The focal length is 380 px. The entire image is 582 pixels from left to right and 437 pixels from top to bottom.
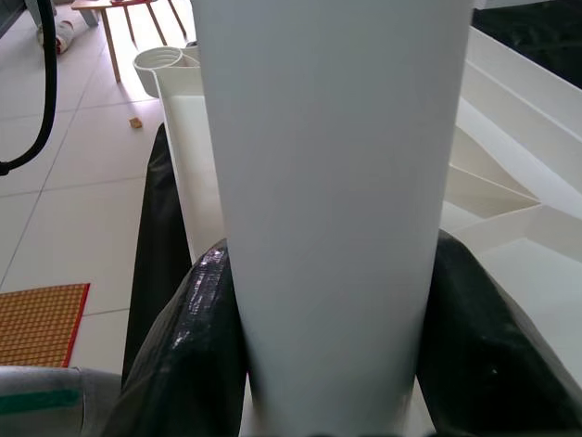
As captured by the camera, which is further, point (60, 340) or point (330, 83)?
point (60, 340)

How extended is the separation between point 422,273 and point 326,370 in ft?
0.076

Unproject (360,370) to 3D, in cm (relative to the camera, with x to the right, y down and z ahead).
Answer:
(1.2, 2.6, 6.5)

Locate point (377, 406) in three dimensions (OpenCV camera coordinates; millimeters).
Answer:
(16, 35, 70)

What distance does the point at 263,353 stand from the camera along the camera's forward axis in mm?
67

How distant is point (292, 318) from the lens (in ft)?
0.199

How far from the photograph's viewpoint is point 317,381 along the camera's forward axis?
0.066 m

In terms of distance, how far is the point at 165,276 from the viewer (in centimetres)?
25.4

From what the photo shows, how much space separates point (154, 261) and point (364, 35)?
0.791ft

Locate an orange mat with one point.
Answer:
[36,318]

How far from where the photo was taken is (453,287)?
0.205 feet

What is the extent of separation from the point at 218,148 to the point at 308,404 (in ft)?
0.159

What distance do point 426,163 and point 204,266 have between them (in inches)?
1.71

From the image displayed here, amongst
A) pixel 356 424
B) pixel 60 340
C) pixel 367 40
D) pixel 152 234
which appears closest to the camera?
pixel 367 40

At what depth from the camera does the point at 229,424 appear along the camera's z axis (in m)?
0.065

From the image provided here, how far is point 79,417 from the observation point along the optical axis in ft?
1.052

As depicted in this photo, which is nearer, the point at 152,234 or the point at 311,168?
the point at 311,168

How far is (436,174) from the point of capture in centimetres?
5.7
